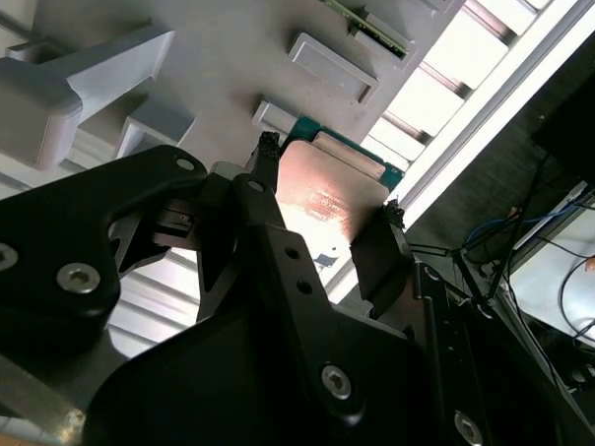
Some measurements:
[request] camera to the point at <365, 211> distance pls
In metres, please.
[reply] approximately 0.151 m
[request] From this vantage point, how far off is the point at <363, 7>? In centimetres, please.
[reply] approximately 22.8 cm
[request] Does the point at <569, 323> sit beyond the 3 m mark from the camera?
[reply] nope
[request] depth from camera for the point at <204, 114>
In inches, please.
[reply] approximately 10.5 in
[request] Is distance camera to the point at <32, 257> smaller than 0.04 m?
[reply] nope
